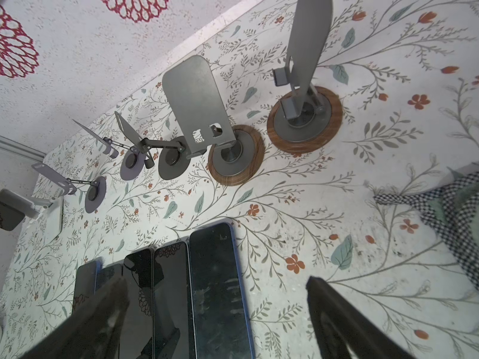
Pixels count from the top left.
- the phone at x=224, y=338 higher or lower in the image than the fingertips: lower
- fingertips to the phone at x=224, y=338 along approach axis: 0.07 m
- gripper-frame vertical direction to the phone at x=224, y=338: down
